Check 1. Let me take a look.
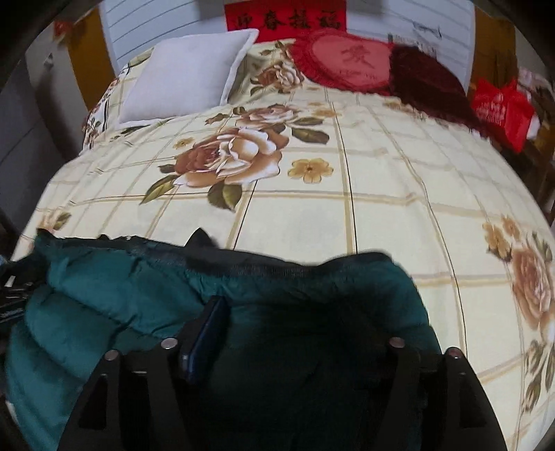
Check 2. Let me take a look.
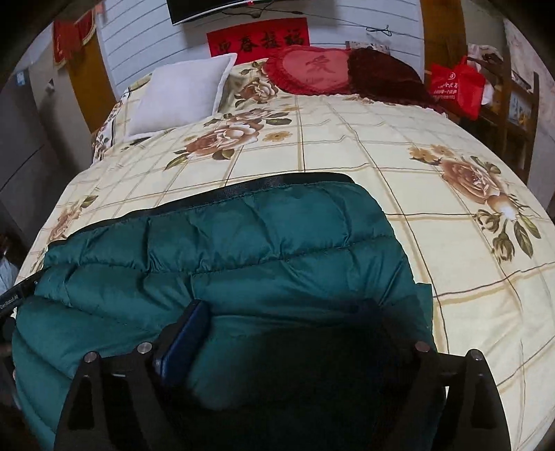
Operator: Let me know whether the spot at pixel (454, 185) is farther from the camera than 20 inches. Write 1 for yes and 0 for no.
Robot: 0
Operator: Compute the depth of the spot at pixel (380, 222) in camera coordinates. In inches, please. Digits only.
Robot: 4.7
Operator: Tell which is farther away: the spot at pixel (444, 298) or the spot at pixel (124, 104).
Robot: spot at pixel (124, 104)
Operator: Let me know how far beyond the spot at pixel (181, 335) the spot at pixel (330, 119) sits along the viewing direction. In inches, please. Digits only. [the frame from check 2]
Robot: 12.8
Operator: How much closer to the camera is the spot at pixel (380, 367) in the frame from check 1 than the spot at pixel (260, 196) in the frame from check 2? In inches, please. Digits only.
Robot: 2.9
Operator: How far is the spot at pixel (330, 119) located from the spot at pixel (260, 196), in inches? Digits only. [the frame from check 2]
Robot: 15.3
